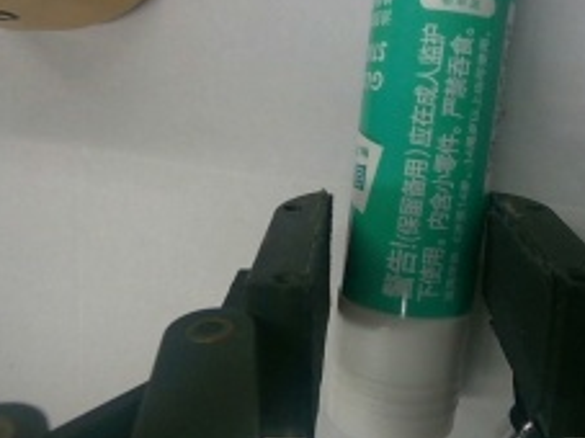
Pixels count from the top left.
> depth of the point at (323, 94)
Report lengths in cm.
Approx. 12.6 cm
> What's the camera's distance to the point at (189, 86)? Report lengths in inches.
Approx. 5.8 in
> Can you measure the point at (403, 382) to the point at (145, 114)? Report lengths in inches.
Approx. 4.2 in
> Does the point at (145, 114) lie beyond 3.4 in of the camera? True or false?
True
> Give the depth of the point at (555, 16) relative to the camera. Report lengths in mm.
Approx. 97 mm
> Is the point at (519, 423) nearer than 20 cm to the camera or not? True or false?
True
